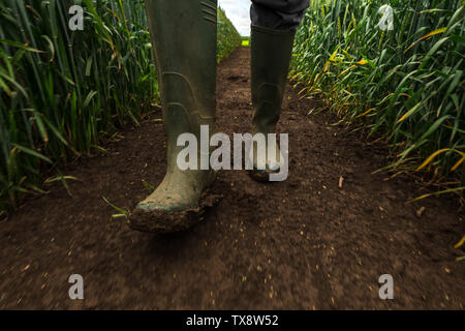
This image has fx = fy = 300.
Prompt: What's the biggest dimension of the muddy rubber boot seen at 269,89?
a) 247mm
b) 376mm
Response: b

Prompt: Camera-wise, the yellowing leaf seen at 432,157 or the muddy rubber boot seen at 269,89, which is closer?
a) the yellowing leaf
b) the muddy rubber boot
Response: a

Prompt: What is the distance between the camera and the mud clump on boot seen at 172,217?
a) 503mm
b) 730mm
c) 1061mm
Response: a

